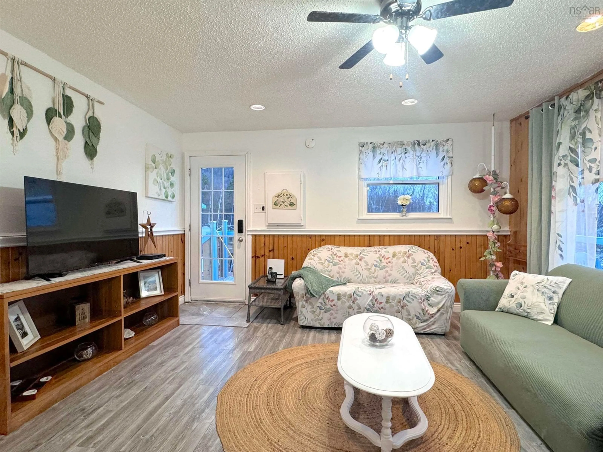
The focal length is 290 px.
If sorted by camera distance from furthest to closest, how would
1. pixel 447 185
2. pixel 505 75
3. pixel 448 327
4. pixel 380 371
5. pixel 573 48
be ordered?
pixel 447 185 → pixel 448 327 → pixel 505 75 → pixel 573 48 → pixel 380 371

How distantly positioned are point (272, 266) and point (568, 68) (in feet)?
11.4

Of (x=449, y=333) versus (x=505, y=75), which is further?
(x=449, y=333)

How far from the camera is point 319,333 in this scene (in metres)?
2.99

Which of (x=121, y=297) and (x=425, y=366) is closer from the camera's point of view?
(x=425, y=366)

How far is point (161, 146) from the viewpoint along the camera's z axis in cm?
362

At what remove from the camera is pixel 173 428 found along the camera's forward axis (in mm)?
1613

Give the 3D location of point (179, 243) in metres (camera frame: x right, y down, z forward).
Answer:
(-1.71, 0.24, 4.03)

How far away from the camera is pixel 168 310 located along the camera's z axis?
3.19m

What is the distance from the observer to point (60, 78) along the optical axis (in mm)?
2311

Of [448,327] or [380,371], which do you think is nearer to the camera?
[380,371]

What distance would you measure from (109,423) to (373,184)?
3461 mm

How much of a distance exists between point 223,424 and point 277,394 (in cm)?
39

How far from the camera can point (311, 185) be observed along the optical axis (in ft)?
12.9

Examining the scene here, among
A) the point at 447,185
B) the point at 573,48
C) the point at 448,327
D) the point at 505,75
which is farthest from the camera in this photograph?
the point at 447,185

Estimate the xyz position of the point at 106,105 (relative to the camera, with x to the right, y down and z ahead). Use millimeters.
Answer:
(-1883, -1163, 2766)

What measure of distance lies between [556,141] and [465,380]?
7.93ft

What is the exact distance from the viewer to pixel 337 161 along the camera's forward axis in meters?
3.89

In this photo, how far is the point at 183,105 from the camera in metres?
3.15

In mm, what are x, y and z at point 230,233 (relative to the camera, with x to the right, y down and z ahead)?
(-1006, 104, 4082)

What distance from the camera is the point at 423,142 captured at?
368 cm

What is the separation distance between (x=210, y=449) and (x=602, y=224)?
11.1 ft

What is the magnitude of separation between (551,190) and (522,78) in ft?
3.78
